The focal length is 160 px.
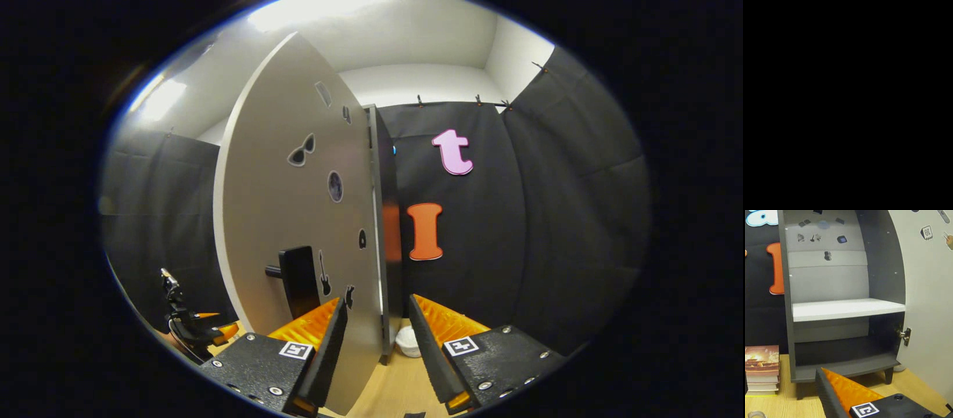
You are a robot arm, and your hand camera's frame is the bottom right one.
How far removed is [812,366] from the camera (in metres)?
0.442

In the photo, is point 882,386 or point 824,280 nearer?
point 882,386

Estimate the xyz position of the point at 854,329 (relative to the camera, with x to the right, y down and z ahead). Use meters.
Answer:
(0.027, 0.076, 0.678)

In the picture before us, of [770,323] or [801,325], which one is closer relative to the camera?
[801,325]

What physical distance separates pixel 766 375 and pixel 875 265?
62.0 centimetres

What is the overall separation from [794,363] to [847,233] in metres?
0.658

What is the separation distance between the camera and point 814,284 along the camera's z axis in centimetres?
62.4

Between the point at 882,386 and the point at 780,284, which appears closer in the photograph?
the point at 882,386

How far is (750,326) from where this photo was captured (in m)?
0.695

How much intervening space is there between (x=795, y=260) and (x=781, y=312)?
1.055ft

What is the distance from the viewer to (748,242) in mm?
564

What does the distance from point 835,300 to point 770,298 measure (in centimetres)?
34.3

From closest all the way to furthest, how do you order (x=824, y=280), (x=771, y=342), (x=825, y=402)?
(x=825, y=402)
(x=824, y=280)
(x=771, y=342)

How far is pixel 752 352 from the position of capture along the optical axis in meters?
0.519

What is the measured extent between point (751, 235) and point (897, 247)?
694 mm

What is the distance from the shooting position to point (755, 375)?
389 millimetres

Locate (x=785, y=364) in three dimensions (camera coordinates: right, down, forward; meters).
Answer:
(-0.283, 0.283, 0.654)

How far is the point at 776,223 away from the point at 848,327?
2.309 feet

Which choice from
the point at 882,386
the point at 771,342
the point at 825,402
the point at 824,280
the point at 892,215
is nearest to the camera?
the point at 825,402

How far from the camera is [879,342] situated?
2.025 ft

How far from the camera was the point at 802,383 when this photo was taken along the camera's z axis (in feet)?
1.729

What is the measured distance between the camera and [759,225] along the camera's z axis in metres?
0.578

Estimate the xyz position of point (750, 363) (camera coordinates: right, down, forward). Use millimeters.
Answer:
(-330, 214, 434)
